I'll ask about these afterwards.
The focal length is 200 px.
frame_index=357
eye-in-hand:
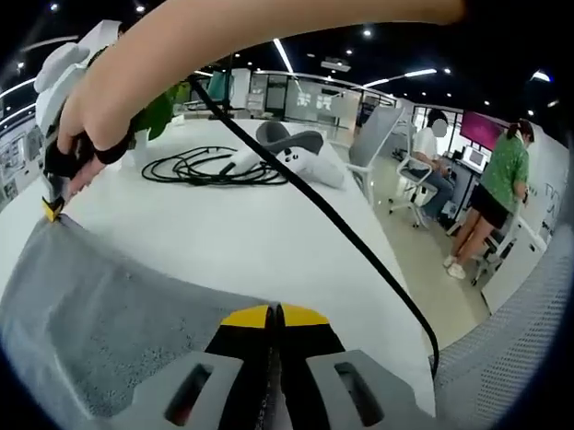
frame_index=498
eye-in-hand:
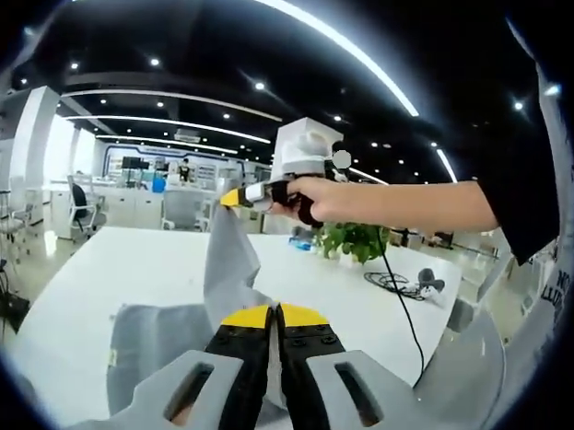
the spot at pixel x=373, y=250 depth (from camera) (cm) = 80.4
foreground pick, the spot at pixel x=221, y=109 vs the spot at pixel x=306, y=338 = spot at pixel x=306, y=338
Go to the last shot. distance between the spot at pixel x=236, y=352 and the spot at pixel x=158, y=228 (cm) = 264.2
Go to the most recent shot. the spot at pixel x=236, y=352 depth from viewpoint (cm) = 6.2
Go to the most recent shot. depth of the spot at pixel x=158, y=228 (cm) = 213.3
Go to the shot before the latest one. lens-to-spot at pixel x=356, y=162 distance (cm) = 97.9
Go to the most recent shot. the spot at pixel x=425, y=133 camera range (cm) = 311.8
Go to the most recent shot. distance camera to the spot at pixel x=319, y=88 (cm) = 279.5
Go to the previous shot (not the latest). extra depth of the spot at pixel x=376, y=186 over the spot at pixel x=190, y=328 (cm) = 268.6
